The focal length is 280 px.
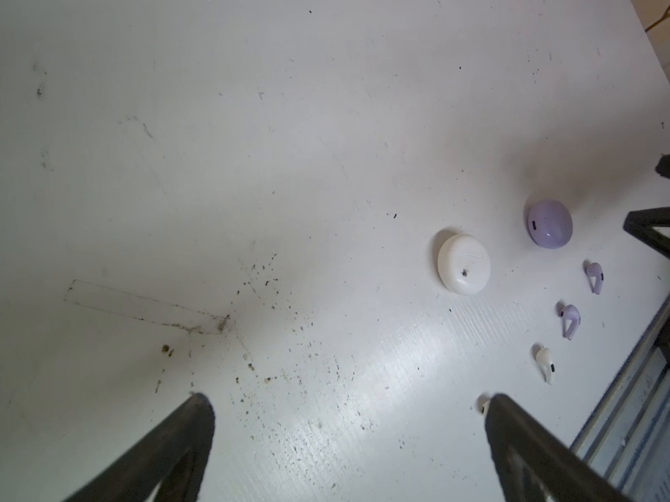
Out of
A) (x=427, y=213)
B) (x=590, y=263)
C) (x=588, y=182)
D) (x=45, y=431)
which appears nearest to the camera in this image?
(x=45, y=431)

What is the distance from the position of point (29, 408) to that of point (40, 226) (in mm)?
88

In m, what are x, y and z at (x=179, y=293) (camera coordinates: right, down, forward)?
(-0.094, 0.024, 0.178)

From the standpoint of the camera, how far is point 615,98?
0.37 meters

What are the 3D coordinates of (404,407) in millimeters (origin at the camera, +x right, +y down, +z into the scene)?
(53, 110, 209)

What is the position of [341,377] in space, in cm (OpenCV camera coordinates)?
(0.5, 8.3, 19.9)

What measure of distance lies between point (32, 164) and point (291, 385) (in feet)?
0.63

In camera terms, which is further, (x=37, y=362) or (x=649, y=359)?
(x=649, y=359)

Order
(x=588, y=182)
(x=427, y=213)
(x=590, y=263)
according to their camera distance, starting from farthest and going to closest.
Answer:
(x=588, y=182), (x=590, y=263), (x=427, y=213)

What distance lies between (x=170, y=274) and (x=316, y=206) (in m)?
0.10

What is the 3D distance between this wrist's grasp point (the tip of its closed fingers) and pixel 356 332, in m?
0.11

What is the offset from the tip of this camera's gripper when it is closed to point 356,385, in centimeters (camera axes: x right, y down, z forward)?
(1.0, 4.0, 10.6)

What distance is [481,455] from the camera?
0.730 feet

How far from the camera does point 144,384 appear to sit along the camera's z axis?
166 millimetres

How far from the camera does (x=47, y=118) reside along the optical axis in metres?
0.17

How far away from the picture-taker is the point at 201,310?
18.0 centimetres

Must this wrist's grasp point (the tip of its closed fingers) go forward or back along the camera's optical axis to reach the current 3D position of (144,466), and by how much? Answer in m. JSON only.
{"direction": "back", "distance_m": 0.026}

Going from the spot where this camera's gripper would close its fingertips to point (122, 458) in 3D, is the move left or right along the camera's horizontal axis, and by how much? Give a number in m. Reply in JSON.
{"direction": "left", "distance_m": 0.057}

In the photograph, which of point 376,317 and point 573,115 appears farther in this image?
point 573,115

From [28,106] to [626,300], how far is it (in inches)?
21.85

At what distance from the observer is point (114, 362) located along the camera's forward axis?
0.16m

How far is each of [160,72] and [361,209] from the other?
0.532ft

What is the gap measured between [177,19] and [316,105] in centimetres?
10.8

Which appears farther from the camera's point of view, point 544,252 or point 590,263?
point 590,263

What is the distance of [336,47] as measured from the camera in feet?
0.79

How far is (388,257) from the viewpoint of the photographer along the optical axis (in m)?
0.23

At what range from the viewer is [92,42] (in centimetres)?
18.5
